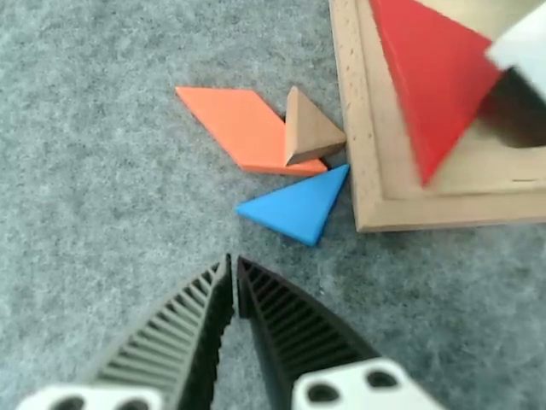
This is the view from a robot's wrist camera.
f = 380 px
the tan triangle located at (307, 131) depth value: 5.9 inches
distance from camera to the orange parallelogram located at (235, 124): 6.3 inches
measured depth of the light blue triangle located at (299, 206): 5.9 inches
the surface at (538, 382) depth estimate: 5.3 inches
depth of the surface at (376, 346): 5.6 inches
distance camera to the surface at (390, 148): 6.2 inches
